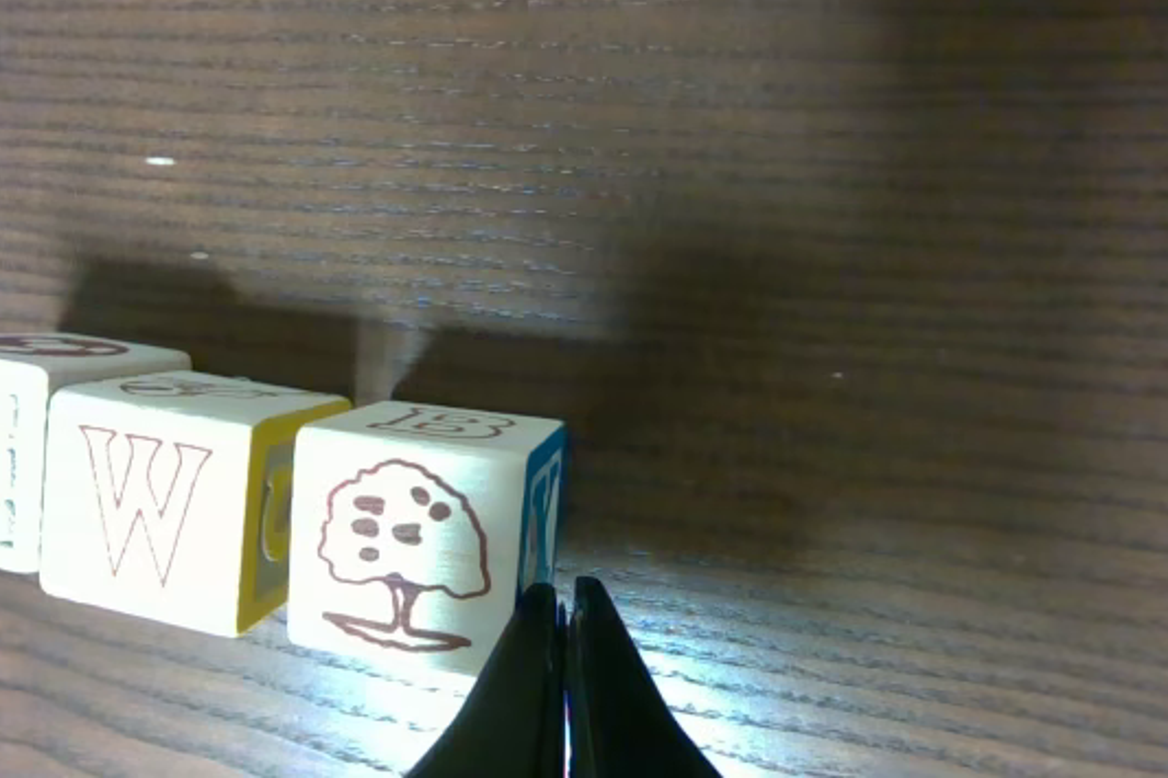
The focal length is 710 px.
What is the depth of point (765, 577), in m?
0.11
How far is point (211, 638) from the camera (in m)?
0.13
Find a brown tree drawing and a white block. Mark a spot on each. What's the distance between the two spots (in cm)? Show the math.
Brown tree drawing: pixel (399, 533), depth: about 8.7 cm
White block: pixel (430, 481), depth: about 8.6 cm
Offset in the image plane: about 0.8 cm
Depth offset = 8.7 - 8.6 = 0.1 cm
Total distance = sqrt(offset in the image plane^2 + depth offset^2) = sqrt(0.8^2 + 0.1^2) = 0.8 cm
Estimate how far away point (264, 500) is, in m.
0.10
